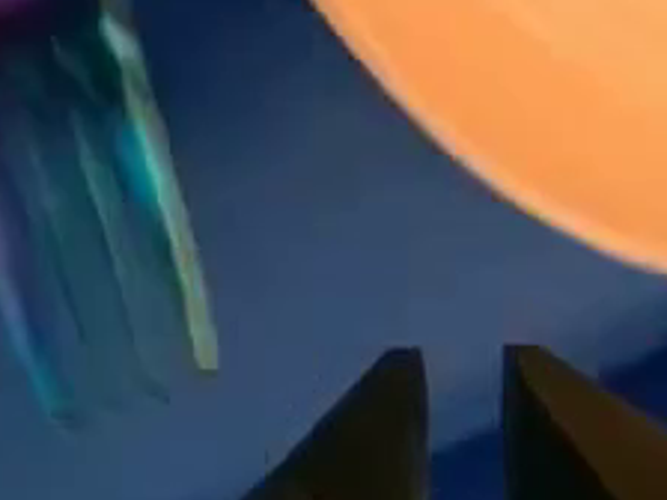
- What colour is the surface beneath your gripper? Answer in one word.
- Blue
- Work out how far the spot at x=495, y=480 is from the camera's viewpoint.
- 18.6 centimeters
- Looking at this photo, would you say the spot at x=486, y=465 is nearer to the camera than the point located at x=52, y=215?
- no
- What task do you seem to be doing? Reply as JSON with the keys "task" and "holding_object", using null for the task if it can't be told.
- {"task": null, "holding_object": false}
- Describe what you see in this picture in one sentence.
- Two dark gripper fingers reach in from the bottom over a blue surface, with part of a smooth orange object with a curved edge at the upper right and a shiny, streaky teal and purple item at the upper left.
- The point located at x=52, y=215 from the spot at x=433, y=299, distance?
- 6.8 centimeters
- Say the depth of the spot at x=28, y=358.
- 14.4 centimeters
